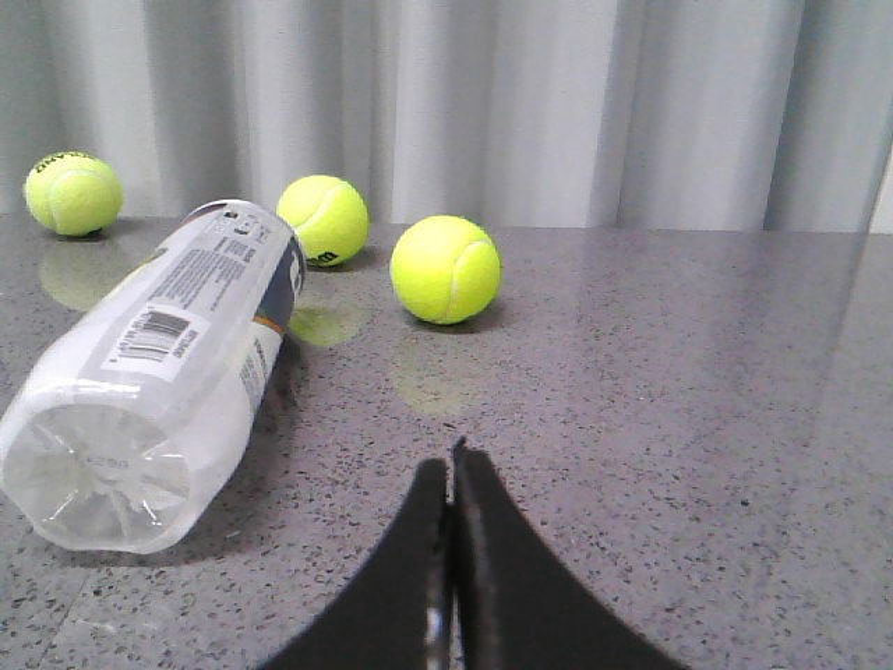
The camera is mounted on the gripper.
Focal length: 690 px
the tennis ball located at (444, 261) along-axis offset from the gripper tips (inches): 11.2
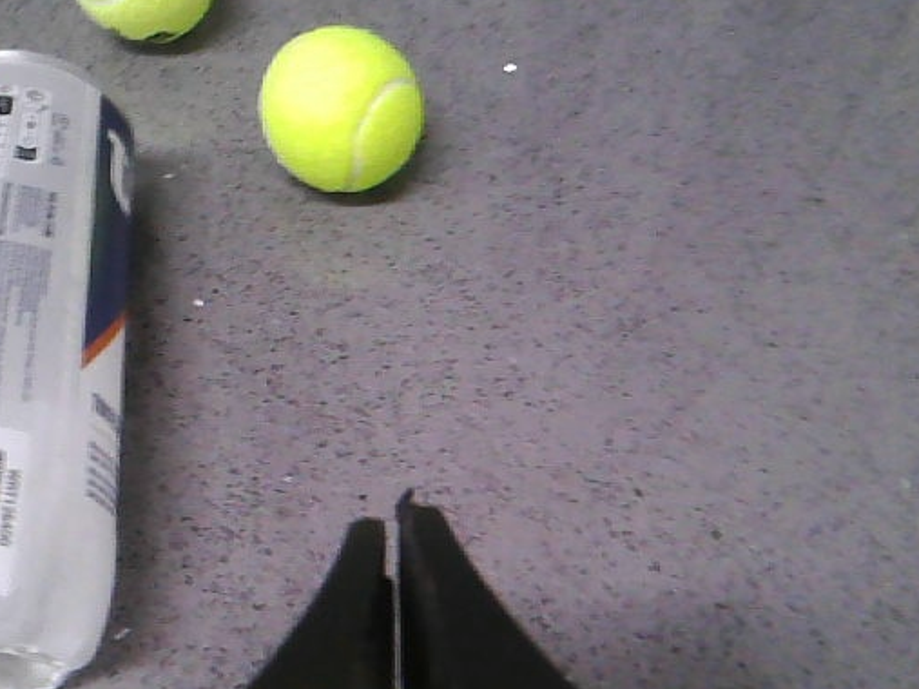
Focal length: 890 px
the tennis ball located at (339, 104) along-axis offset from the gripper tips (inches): 10.1
